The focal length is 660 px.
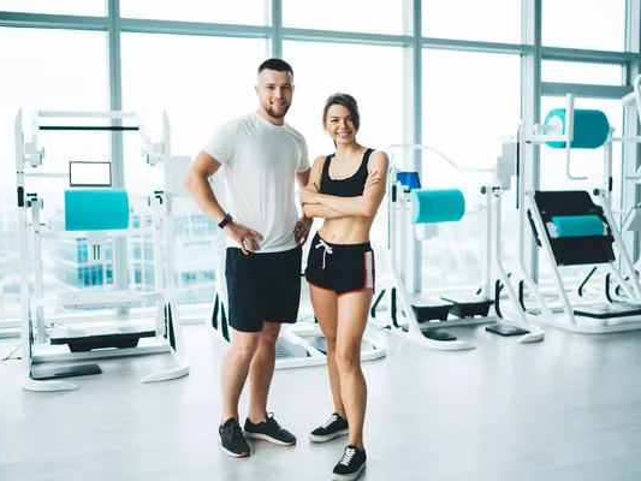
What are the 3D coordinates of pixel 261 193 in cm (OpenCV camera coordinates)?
(-24, -19, 266)

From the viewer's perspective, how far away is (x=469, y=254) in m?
6.44

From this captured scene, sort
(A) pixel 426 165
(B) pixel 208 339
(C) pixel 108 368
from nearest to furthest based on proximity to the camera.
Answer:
(C) pixel 108 368 < (B) pixel 208 339 < (A) pixel 426 165

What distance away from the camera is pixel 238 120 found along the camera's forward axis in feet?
8.73

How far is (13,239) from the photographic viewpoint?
518cm

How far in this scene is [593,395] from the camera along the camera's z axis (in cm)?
350

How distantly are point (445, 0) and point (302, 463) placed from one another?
4855 mm

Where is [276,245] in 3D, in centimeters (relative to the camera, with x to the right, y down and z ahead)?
(-18, 2, 270)

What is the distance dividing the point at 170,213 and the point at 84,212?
1.69ft

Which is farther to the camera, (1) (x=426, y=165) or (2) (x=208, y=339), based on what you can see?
(1) (x=426, y=165)

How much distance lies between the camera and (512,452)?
8.92 feet

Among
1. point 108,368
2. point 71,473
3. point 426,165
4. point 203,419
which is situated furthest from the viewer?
point 426,165

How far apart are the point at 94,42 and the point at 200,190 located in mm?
3263

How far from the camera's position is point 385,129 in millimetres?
6078

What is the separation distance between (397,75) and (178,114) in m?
2.04

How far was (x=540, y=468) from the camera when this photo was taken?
2.56 meters

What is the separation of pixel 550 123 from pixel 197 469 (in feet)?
12.5

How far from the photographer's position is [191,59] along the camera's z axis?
18.1 ft

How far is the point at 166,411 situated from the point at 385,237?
2196 mm

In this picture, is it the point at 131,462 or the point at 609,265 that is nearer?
the point at 131,462

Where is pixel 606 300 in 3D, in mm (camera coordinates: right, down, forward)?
(2494, 519, 5790)

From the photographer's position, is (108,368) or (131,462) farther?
(108,368)

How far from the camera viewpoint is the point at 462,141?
6.34m
